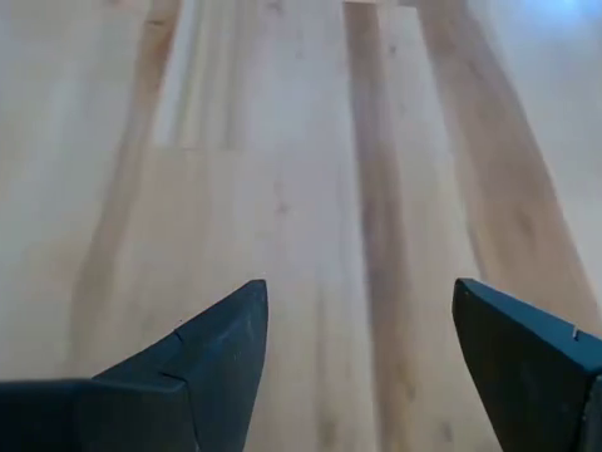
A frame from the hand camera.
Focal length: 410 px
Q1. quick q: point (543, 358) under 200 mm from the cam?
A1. yes

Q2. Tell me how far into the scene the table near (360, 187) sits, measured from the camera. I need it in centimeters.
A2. about 16.6 cm

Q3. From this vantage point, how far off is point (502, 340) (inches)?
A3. about 3.1 in

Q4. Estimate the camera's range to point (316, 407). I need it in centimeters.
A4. about 12.5 cm

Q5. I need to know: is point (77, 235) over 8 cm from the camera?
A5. yes

